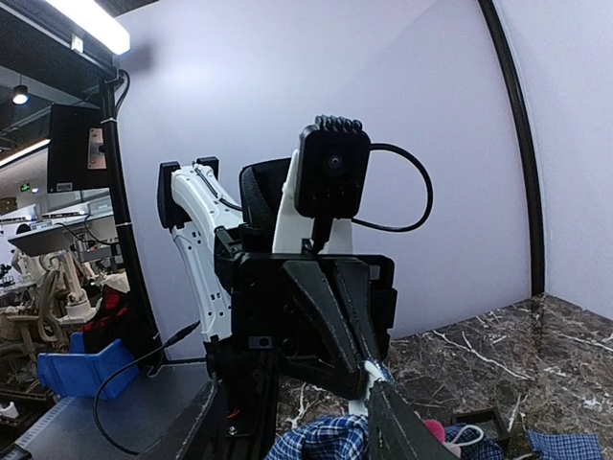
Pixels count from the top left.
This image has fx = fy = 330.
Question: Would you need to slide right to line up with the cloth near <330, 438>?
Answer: yep

